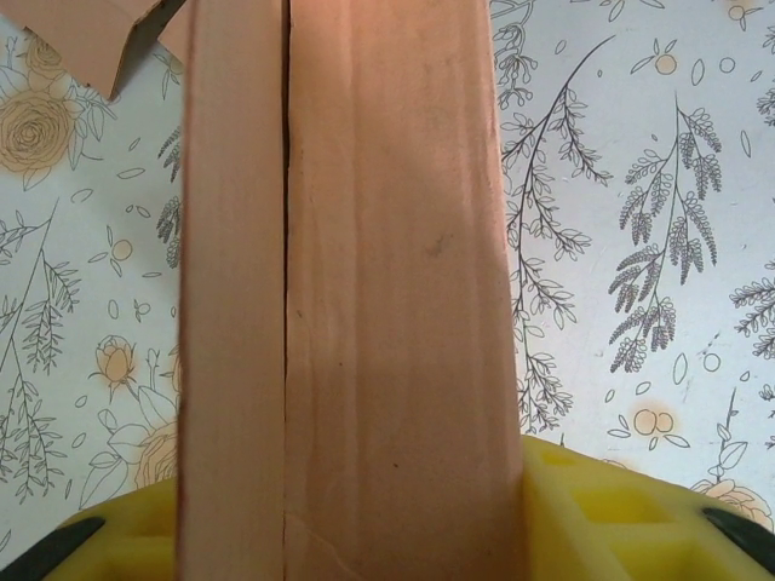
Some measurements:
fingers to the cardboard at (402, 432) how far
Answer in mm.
I'd put it at 29 millimeters.
